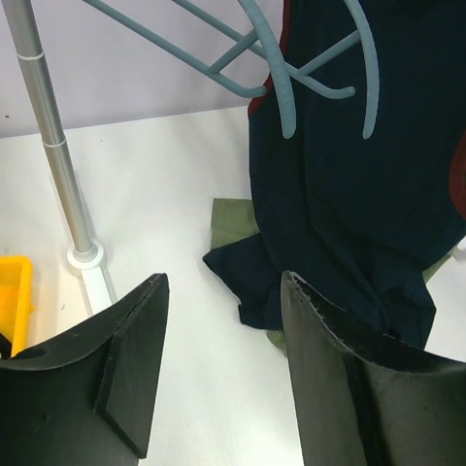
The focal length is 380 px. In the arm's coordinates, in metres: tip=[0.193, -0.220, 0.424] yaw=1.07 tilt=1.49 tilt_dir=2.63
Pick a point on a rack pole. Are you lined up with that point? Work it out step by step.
Rack pole: pixel (51, 146)
Going straight down, the gripper lands at: (179, 431)
Gap right in the image: about -0.159 m
Gap up in the image: about 0.223 m
Image right, in the arm's axes = (cos(yaw), sin(yaw)) = (cos(1.07), sin(1.07)) = (0.480, 0.877)
Image up, in the arm's axes = (-sin(yaw), cos(yaw)) = (-0.877, 0.480)
Move = gap right * image right + gap up * image up = -0.159 * (0.480, 0.877) + 0.223 * (-0.877, 0.480) = (-0.272, -0.032) m
New position = tip + move = (0.193, -0.220) + (-0.272, -0.032) = (-0.079, -0.252) m
Distance to move = sqrt((-0.272)^2 + (-0.032)^2) = 0.274 m
Lined up (within 0.02 m)? 0.274 >= 0.02, so no
